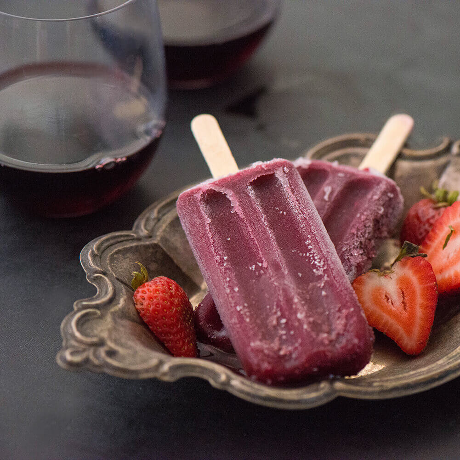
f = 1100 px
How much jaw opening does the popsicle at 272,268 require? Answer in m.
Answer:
0.043
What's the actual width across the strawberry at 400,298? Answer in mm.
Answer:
26
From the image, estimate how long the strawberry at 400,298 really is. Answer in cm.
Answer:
3.7
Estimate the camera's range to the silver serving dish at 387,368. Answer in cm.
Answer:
37.5
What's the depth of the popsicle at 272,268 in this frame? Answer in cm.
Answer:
36.2
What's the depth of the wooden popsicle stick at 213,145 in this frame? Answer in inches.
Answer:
16.1
